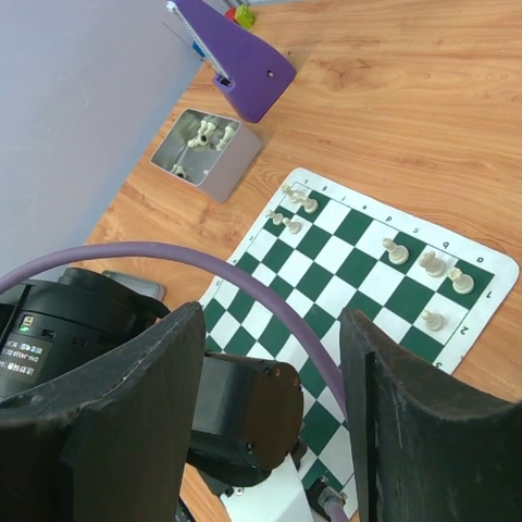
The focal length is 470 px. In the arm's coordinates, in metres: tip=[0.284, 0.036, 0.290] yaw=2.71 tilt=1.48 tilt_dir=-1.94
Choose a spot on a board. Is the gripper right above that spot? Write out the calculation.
Board: pixel (323, 265)
Where the gripper would land: (491, 454)
Gap right in the picture ≈ -0.134 m
Gap up in the picture ≈ 0.210 m
Picture right, in the arm's axes = (cos(yaw), sin(yaw)) = (cos(2.71), sin(2.71)) = (-0.908, 0.418)
Picture up, in the arm's axes = (-sin(yaw), cos(yaw)) = (-0.418, -0.908)
Move = gap right * picture right + gap up * picture up = -0.134 * (-0.908, 0.418) + 0.210 * (-0.418, -0.908) = (0.034, -0.247) m
Target = tip + move = (0.284, 0.036) + (0.034, -0.247) = (0.318, -0.211) m
Length of the move = sqrt(0.034^2 + (-0.247)^2) = 0.249 m
Lined up (within 0.02 m)? 0.249 >= 0.02, so no
